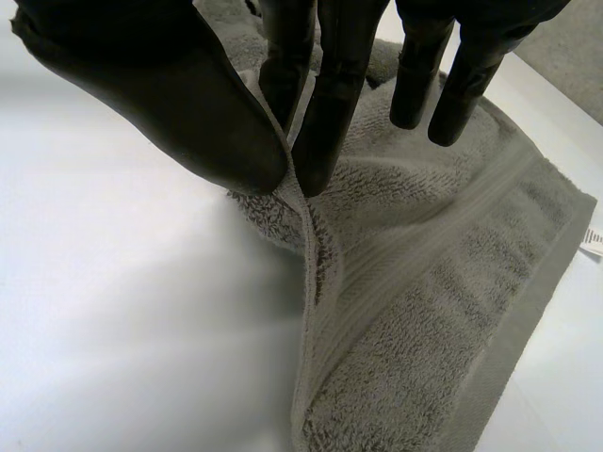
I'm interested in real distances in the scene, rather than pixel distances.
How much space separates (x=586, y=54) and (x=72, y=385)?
81.6 centimetres

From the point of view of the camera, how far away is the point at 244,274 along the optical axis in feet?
0.79

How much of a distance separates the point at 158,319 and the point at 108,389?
0.139 ft

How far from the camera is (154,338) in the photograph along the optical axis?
21.0 cm

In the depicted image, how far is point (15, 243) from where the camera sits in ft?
0.73

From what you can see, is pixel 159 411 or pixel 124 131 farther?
pixel 124 131

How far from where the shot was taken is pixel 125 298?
0.22m

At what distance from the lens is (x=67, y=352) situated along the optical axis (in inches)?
7.75

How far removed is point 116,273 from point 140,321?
0.04 metres

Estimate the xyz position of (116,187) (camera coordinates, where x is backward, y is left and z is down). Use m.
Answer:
(-0.257, 0.126, -0.024)

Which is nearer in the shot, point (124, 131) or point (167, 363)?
point (167, 363)

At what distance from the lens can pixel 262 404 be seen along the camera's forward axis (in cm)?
20.1

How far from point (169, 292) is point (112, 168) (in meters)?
0.11

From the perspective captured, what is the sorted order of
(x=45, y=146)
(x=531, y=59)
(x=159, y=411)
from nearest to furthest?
(x=159, y=411), (x=45, y=146), (x=531, y=59)

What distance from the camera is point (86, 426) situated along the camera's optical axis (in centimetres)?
18.1

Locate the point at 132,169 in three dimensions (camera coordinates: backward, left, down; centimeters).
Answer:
(-26.8, 12.0, -3.9)

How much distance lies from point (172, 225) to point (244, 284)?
0.06 m

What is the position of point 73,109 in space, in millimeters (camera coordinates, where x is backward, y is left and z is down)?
(-287, 175, -88)

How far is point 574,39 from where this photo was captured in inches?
24.53

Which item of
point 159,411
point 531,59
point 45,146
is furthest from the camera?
point 531,59

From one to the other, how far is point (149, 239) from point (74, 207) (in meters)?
0.06

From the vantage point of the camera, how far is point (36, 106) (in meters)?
0.28
